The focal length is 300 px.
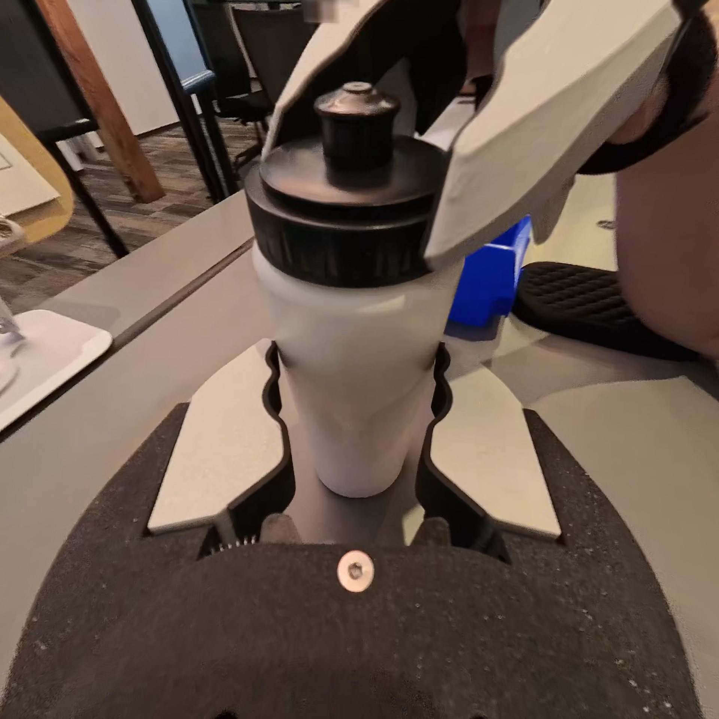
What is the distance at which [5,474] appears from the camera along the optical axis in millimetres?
246

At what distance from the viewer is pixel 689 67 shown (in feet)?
0.228

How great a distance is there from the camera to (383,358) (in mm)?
98

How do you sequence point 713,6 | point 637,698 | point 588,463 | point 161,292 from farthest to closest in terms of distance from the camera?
point 161,292, point 588,463, point 713,6, point 637,698

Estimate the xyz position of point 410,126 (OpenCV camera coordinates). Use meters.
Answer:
(0.022, -0.100, 0.130)

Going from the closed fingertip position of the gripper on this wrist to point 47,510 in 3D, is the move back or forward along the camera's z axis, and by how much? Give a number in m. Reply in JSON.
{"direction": "forward", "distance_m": 0.082}

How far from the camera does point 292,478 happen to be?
0.253ft

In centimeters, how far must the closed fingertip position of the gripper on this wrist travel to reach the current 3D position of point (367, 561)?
10.2

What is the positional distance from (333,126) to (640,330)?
1.181 feet

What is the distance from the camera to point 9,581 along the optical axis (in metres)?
0.197

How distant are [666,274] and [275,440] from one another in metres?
0.321

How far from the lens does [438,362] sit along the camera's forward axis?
0.119 meters

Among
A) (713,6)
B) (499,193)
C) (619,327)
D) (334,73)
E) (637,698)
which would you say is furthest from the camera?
(619,327)

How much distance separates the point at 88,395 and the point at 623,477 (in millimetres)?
473

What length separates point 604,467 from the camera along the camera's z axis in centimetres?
23.2

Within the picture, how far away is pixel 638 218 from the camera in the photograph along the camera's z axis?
0.758 feet

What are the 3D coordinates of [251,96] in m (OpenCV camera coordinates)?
(-0.881, -2.150, 2.469)

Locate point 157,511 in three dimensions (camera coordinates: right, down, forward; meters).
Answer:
(-0.041, 0.031, 0.061)

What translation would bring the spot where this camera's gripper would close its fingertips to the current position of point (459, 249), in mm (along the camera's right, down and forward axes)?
(23, -17, -76)

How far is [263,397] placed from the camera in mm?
92

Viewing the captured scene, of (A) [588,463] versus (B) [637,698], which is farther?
(A) [588,463]

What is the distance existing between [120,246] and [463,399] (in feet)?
3.368

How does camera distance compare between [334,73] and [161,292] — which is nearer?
[334,73]

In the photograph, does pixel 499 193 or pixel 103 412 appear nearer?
pixel 499 193

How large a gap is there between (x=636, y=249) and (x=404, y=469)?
0.844ft

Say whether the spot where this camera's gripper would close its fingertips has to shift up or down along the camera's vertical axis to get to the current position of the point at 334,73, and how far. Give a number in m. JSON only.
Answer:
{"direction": "up", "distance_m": 0.084}

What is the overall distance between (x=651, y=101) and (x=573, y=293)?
1.026 feet
